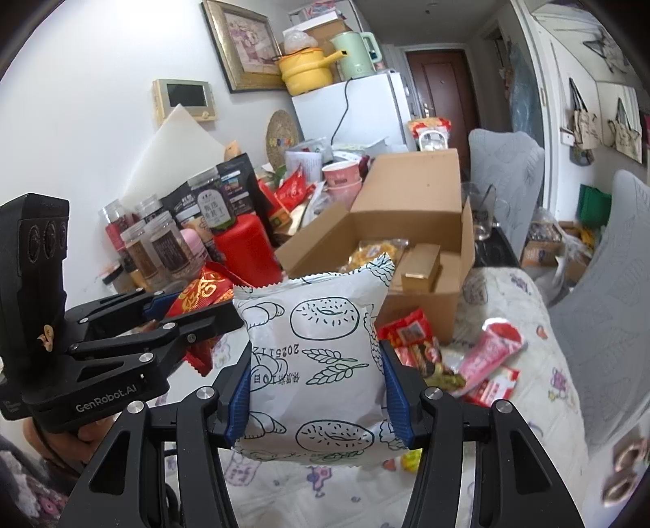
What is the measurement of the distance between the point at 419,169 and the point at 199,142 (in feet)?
1.960

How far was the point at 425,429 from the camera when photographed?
0.060 metres

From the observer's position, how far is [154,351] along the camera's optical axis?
9.4 centimetres

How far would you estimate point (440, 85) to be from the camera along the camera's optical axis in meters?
2.495

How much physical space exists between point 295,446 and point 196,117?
0.808m

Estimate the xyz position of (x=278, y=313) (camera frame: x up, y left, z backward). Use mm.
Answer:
(-15, 18, -104)

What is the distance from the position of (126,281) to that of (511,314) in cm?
69.6

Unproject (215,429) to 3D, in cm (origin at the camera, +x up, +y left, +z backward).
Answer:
(-4.6, 3.2, -6.1)

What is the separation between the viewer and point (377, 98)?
83.6cm

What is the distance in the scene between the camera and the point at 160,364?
0.280 ft

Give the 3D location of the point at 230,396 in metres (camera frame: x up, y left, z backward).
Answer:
(-0.040, 0.030, -0.073)

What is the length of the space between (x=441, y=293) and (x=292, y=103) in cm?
124.9

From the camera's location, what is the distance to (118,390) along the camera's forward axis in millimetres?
66

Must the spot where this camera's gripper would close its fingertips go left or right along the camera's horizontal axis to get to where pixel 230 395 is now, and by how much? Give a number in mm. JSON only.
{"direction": "left", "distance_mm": 31}

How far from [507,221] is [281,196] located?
621 mm

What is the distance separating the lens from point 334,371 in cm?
8.4

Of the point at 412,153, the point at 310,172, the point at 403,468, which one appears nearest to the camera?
the point at 403,468

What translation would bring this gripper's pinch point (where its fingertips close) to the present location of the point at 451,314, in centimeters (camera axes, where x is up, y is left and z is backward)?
(-0.6, -14.8, -12.7)

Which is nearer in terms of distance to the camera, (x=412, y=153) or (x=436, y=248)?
(x=436, y=248)

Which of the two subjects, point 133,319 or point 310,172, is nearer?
point 133,319

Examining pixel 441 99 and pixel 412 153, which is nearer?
pixel 412 153

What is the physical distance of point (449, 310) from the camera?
0.254m

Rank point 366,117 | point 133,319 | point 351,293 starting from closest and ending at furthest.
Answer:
1. point 351,293
2. point 133,319
3. point 366,117

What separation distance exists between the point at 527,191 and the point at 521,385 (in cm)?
46.8

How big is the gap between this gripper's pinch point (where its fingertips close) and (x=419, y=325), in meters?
0.173

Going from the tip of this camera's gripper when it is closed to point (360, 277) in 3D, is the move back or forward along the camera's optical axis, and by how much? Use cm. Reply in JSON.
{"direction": "back", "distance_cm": 2.1}

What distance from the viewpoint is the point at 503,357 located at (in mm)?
222
